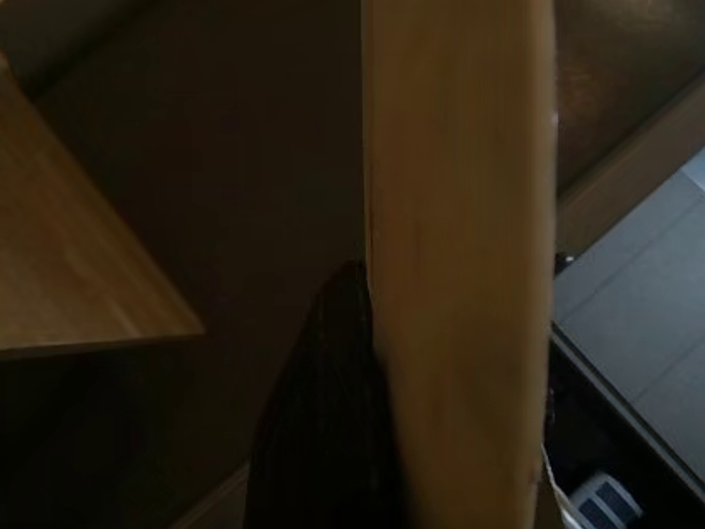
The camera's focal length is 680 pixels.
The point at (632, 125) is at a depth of 84 cm.
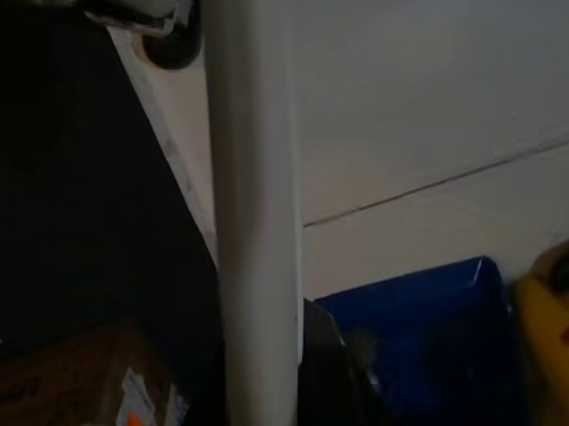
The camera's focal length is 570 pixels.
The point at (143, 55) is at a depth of 58 cm.
